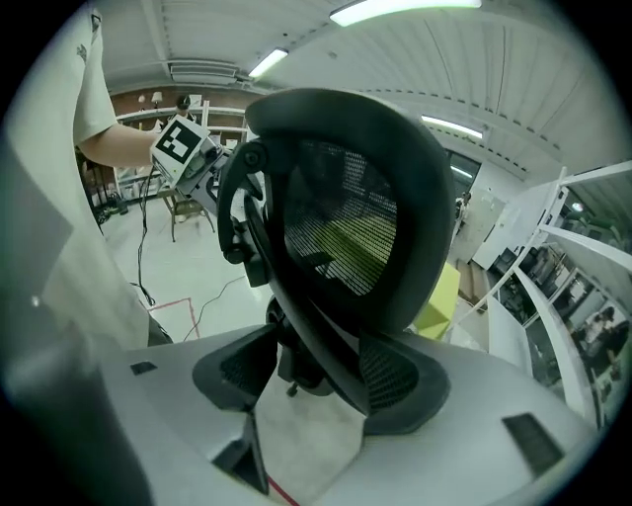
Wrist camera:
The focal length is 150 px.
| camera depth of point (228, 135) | 272.1 centimeters. |
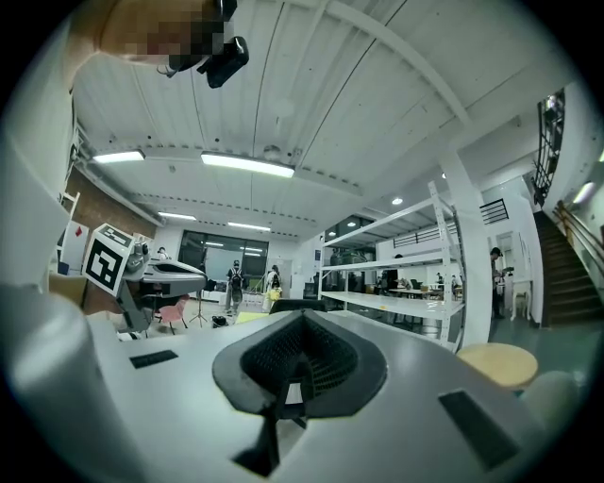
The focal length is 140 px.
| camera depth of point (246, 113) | 123.6 centimeters. |
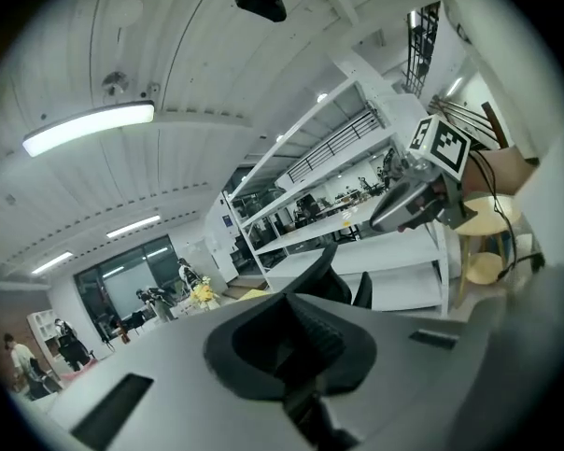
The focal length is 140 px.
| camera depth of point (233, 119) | 167.7 centimeters. |
